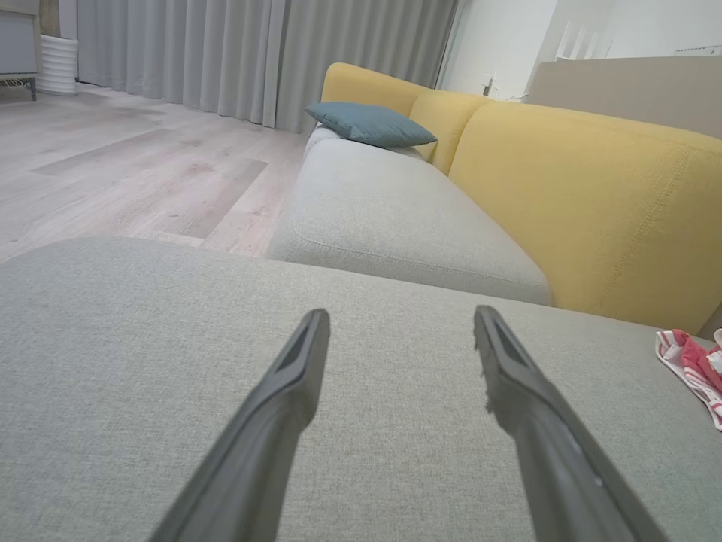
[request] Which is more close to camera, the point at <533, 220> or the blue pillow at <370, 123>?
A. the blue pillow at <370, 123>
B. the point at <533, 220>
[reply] B. the point at <533, 220>
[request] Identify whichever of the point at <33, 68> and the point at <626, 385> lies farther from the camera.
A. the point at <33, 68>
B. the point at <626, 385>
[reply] A. the point at <33, 68>
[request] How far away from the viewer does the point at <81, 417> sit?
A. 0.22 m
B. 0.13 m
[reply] A. 0.22 m
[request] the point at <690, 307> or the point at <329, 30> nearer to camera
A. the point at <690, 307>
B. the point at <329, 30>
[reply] A. the point at <690, 307>
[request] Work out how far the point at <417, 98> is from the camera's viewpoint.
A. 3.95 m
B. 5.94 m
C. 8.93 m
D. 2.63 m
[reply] D. 2.63 m
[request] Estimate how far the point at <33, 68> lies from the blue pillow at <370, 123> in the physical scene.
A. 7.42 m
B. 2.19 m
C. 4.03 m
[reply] B. 2.19 m
